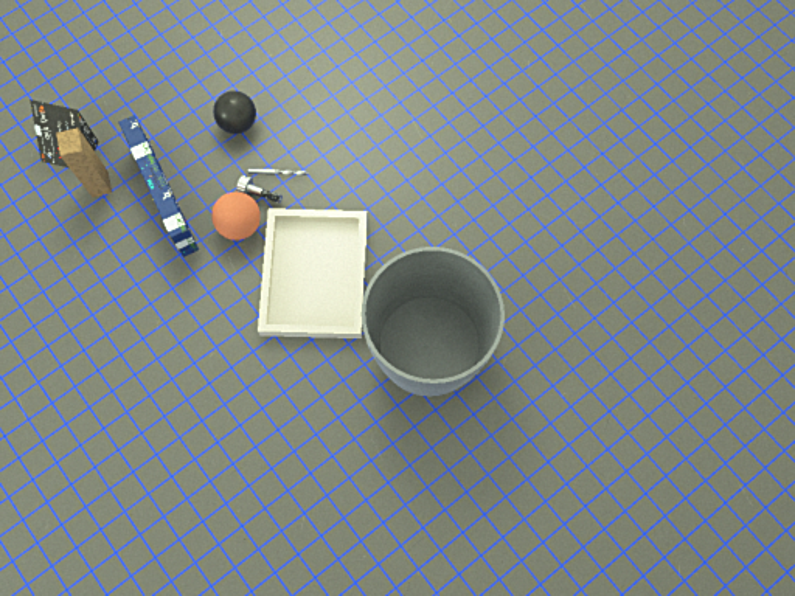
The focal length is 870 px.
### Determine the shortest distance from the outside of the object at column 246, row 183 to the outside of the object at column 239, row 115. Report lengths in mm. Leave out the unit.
43

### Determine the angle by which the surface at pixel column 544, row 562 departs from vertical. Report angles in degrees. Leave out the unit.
90

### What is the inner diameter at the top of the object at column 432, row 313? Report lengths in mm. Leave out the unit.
104

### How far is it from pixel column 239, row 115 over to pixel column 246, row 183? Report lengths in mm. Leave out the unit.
64

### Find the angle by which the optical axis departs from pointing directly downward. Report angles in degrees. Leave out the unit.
19

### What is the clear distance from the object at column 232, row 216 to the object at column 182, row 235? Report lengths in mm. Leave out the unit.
21

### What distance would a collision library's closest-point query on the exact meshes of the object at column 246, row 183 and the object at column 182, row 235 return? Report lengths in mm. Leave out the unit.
52

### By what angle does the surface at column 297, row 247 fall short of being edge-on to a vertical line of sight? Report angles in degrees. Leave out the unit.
90

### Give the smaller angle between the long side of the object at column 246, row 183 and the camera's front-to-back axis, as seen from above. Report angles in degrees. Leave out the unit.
69

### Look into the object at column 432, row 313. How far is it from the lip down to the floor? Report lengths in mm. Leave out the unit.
88

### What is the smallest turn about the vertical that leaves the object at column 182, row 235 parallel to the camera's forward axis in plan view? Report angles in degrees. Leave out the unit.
26

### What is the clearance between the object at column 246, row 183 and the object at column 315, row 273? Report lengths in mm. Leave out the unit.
8

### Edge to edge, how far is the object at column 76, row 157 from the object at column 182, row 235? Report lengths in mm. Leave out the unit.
30

